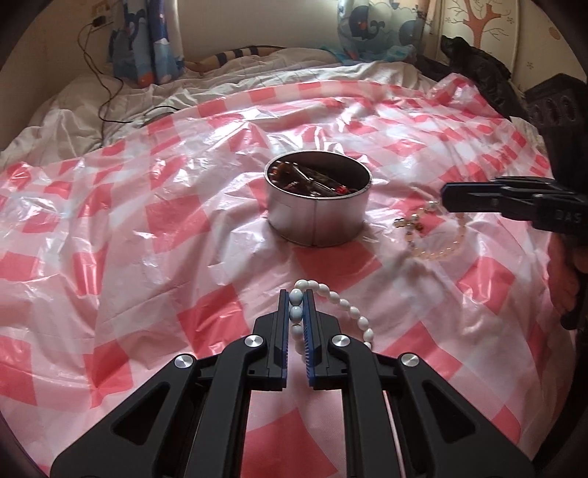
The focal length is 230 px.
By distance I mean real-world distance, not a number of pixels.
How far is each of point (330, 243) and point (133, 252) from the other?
17.3 centimetres

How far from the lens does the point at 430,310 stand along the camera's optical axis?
15.2cm

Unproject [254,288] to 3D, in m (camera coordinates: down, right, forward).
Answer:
(0.036, -0.029, 0.167)

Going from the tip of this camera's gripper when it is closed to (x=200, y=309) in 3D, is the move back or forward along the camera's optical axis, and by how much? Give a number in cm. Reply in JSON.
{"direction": "forward", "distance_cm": 2.7}

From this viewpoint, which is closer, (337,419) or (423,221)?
(337,419)

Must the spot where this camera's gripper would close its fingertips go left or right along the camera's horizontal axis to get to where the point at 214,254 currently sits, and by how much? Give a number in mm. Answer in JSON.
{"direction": "left", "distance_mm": 65}

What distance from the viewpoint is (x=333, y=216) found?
0.175 metres

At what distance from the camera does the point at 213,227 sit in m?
0.193

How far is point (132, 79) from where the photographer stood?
460 millimetres

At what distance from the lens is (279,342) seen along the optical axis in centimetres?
8.2

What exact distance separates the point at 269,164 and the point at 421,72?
1.102m

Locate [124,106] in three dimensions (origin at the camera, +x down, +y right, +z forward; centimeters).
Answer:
(-38.4, -48.4, 43.1)

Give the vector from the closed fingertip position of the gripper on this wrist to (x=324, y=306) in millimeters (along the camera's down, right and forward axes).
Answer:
(11, 22, 20)

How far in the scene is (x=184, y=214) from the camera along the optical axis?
197 mm

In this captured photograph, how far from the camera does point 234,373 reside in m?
0.063

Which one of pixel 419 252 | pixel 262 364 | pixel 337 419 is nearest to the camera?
pixel 262 364

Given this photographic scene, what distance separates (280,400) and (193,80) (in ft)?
2.764

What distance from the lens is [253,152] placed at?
0.888 ft

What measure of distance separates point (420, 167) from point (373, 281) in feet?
0.637

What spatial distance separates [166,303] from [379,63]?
1.022 meters

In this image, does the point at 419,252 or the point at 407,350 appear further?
the point at 419,252

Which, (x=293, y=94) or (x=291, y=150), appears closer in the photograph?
(x=291, y=150)

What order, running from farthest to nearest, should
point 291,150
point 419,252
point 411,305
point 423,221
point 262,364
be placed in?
1. point 291,150
2. point 423,221
3. point 419,252
4. point 411,305
5. point 262,364

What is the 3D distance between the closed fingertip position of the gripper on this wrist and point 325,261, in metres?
0.059

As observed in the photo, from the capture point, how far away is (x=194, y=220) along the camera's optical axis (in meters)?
0.194

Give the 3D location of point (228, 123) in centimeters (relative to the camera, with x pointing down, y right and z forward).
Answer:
(-19.3, -10.7, 33.1)

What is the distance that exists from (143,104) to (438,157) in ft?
2.382
